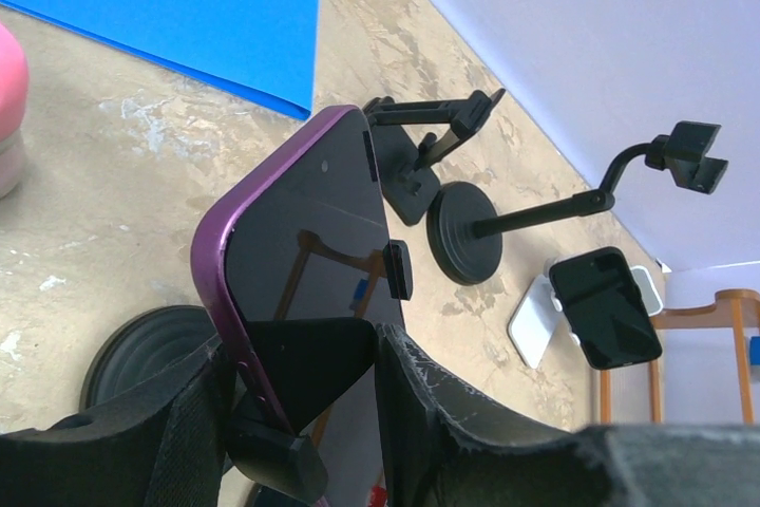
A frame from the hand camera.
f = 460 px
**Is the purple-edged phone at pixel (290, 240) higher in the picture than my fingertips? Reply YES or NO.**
YES

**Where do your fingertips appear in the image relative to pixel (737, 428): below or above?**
above

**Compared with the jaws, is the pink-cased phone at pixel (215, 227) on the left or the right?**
left

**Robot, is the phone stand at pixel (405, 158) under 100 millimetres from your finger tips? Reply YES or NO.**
NO

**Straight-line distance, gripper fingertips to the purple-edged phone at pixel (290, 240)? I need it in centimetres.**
5

